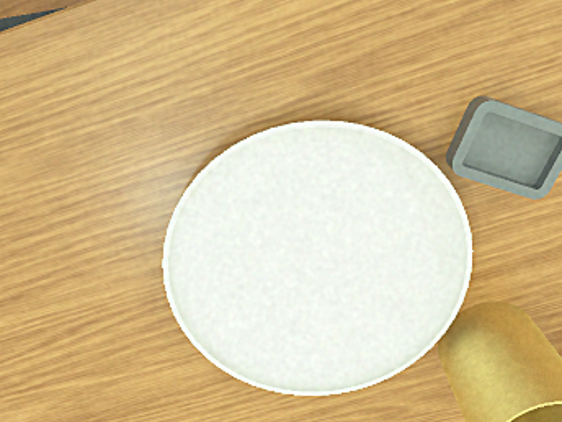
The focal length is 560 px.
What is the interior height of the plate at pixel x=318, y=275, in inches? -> 0.6
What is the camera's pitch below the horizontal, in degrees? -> 68
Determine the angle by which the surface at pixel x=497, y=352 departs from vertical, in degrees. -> 0
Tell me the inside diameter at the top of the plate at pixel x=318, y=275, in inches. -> 9.2
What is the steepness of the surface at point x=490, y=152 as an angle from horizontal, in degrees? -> 0
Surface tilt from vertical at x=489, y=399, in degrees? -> 0
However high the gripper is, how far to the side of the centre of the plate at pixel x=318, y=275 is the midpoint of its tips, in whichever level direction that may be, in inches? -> 5.1
